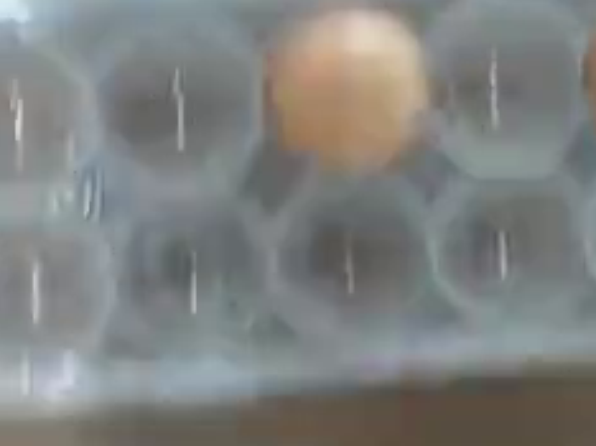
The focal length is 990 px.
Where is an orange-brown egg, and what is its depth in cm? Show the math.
Position in the image: (345, 67)
Endpoints: (348, 8), (348, 169)
Apparent span = 169 - 8 = 161 px
Real span: about 4.3 cm
Depth = focal length * real span / apparent span = 990 * 4.3 / 161 = 26.4 cm
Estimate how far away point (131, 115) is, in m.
0.280
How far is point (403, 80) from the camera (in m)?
0.263
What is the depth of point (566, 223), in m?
0.290
